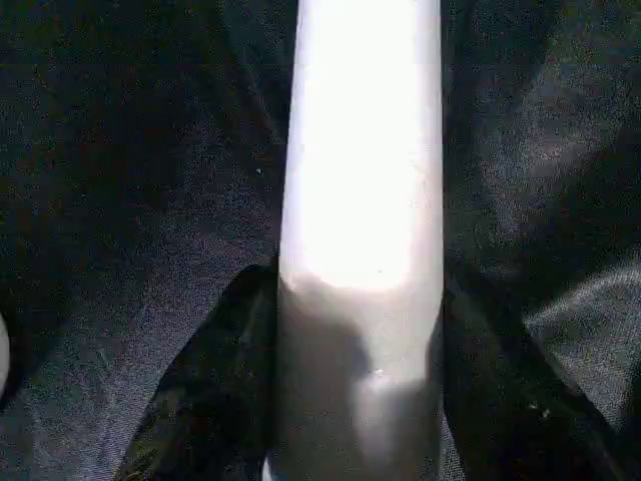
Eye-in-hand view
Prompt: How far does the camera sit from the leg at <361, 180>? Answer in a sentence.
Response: The estimated depth of the leg at <361, 180> from the camera is 8.3 centimetres.

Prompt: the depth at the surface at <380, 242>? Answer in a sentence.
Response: From where the picture was taken, the surface at <380, 242> is about 8.1 centimetres away.

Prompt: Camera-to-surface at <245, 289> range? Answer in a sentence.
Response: The range from the camera to the surface at <245, 289> is 8.4 centimetres.

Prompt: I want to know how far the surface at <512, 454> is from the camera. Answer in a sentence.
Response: In camera coordinates, the surface at <512, 454> has a depth of 6.6 centimetres.

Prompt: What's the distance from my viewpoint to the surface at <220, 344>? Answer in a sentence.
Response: Relative to the camera, the surface at <220, 344> sits at a depth of 7.0 centimetres.

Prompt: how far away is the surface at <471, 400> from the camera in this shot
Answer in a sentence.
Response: From where the picture was taken, the surface at <471, 400> is about 7.7 centimetres away.

